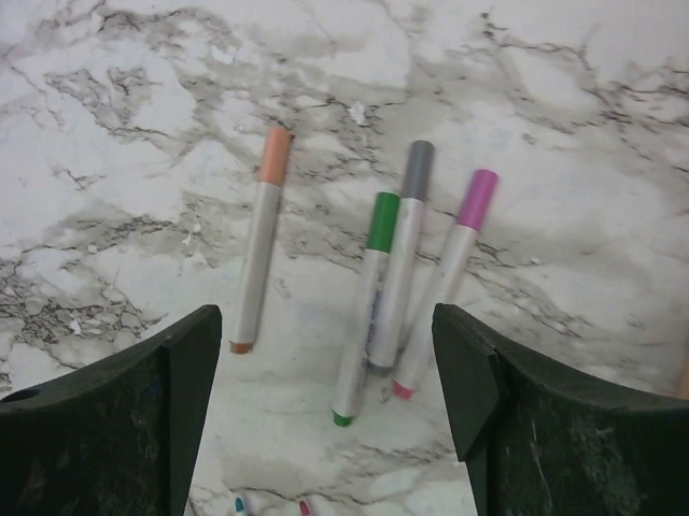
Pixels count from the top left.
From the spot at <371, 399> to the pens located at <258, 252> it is 3.9 inches.
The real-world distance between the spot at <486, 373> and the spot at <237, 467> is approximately 7.4 inches.
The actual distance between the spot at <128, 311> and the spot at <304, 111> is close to 6.0 inches.
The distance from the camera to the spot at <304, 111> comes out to 9.2 inches.
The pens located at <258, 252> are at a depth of 9.0 inches.
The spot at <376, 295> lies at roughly 8.5 inches from the camera.
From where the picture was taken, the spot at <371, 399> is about 8.8 inches away.
